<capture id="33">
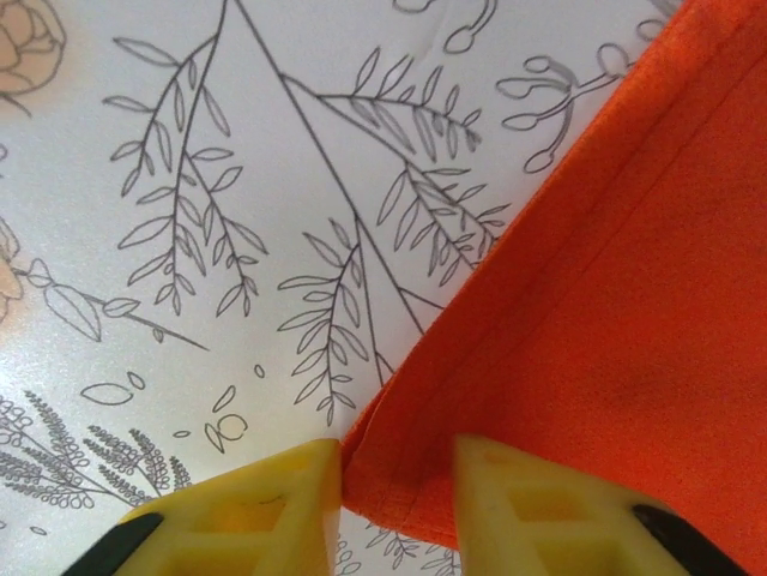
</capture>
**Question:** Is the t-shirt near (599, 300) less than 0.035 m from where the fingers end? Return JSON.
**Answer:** {"result": false}

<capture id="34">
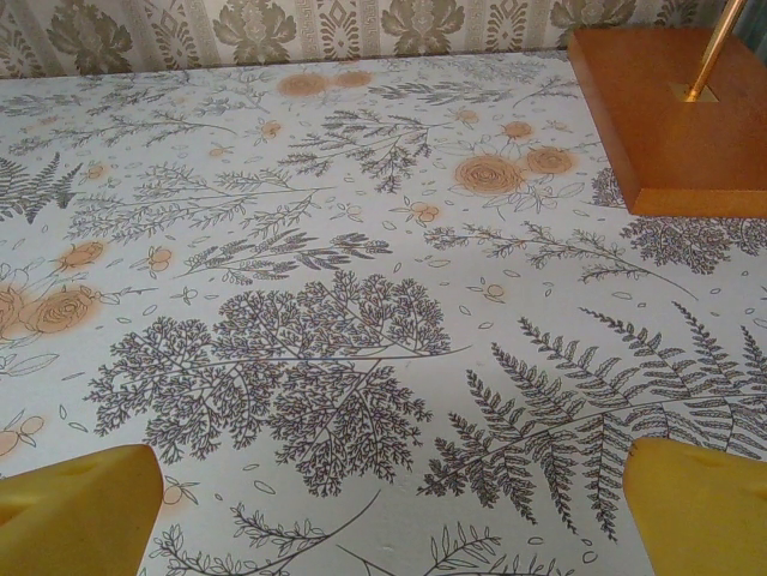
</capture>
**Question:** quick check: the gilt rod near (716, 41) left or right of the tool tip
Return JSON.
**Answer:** {"result": "right"}

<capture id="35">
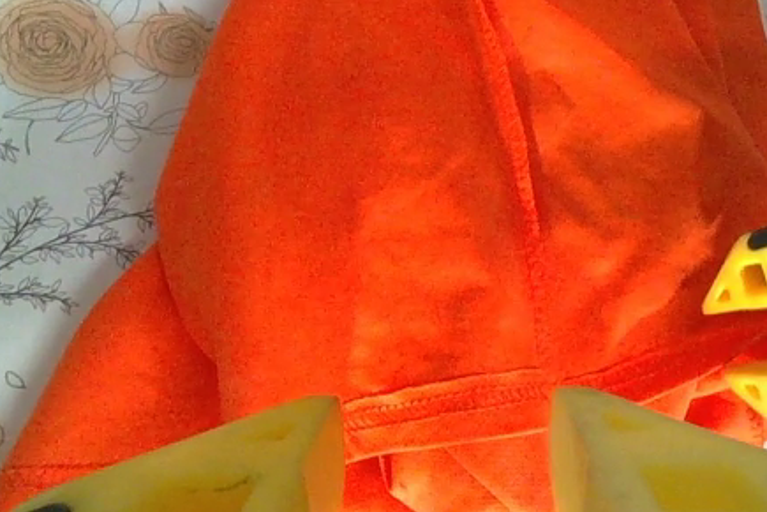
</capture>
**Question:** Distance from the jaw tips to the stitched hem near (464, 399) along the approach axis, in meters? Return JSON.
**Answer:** {"result_m": 0.099}

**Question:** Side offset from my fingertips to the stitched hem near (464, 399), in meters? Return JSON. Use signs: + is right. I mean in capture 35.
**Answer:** {"right_m": 0.008}

